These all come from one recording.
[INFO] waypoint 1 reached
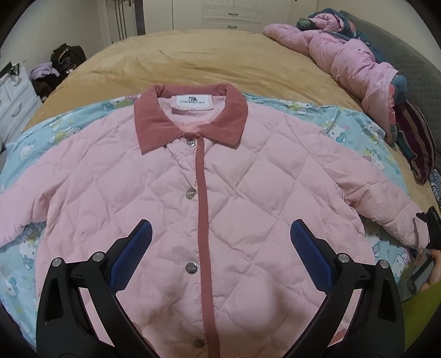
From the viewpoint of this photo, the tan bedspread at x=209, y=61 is 53.2 cm away.
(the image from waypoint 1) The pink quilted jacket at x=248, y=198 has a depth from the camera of 22.5 cm.
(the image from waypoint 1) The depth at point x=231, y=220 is 20.8 cm.
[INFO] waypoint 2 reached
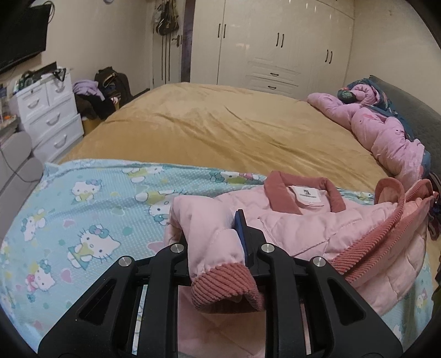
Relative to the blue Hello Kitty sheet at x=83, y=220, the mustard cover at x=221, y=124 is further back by 41.0 cm.
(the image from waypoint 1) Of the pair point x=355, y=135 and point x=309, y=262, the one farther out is point x=355, y=135.
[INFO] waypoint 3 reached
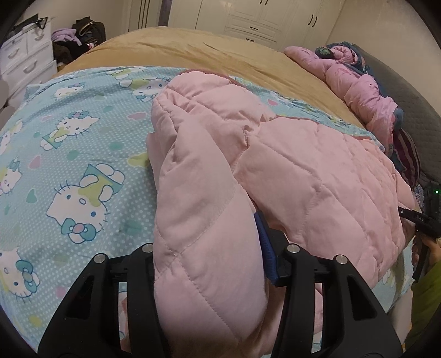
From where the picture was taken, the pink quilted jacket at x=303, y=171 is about 11.0 cm away.
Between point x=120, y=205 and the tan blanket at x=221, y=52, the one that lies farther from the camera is the tan blanket at x=221, y=52.
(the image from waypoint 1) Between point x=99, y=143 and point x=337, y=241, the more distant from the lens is point x=99, y=143.
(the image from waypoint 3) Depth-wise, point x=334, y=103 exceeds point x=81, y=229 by 54.6 cm.
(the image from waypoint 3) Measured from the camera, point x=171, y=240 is 6.9 cm away.
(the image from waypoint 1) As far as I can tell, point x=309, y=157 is 26.3 cm from the camera.
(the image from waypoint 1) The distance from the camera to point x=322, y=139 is 28.5 cm.
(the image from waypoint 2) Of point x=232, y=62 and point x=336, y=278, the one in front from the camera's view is point x=336, y=278.
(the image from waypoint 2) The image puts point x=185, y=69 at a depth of 210.9 cm.
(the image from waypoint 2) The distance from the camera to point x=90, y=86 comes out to 101.0 cm.
